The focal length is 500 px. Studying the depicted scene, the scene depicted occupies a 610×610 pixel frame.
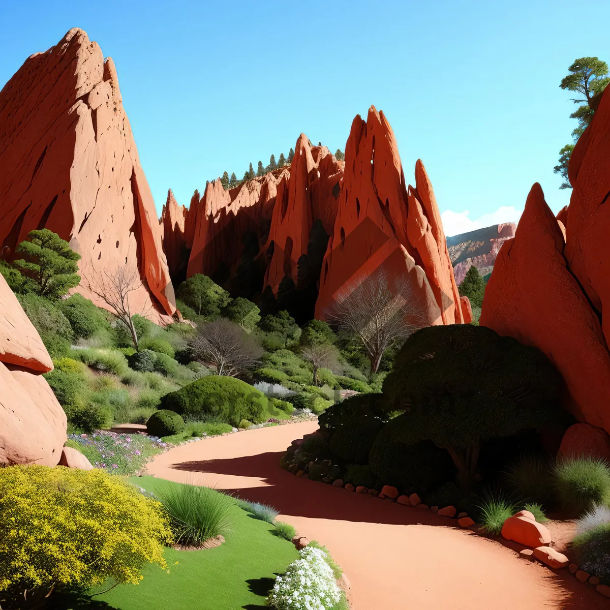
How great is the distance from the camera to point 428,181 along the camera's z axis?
3534cm

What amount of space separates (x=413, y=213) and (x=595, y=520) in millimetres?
29531

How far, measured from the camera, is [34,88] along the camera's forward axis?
33219 millimetres

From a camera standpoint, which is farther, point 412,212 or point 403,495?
point 412,212

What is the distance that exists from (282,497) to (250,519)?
2509 mm

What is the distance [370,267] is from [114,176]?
17.7 metres

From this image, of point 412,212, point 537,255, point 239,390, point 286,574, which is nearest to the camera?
point 286,574

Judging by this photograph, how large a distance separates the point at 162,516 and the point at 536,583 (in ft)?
14.2

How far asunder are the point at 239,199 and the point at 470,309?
1247 inches

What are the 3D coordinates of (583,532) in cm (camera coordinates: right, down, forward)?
(356, 291, 645)

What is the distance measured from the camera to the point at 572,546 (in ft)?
21.5

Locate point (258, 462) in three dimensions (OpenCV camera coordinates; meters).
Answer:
(-1.08, 3.71, 11.90)

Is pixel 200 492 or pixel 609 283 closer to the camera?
pixel 200 492

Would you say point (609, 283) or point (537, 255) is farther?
point (537, 255)

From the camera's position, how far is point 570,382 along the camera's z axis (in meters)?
9.10

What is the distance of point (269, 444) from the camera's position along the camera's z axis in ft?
45.5

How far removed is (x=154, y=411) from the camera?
53.7 feet

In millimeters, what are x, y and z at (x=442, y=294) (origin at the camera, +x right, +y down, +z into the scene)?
(9233, -734, 33906)

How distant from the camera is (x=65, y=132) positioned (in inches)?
1190

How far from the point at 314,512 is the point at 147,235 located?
28.0 meters

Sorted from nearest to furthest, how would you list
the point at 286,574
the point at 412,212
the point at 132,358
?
the point at 286,574 → the point at 132,358 → the point at 412,212

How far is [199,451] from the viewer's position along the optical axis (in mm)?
12758

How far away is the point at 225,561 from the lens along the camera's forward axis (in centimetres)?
517
